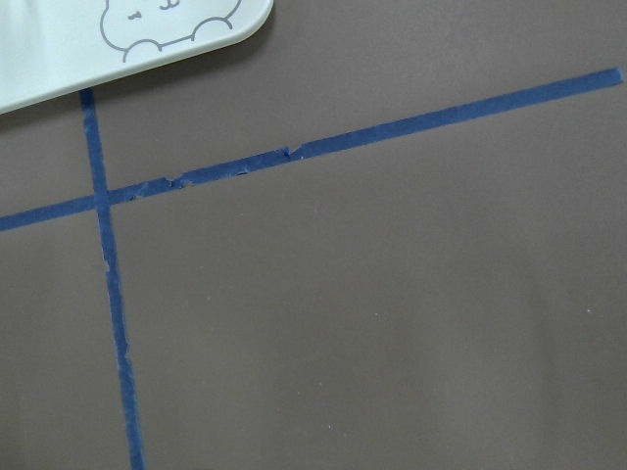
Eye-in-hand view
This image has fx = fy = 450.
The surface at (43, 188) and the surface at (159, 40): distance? Around 12.9 centimeters
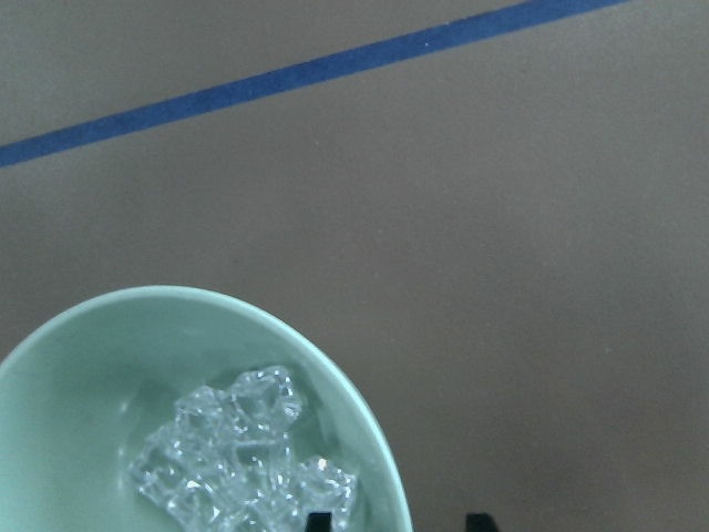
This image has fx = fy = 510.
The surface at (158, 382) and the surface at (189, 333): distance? Around 2.9 centimeters
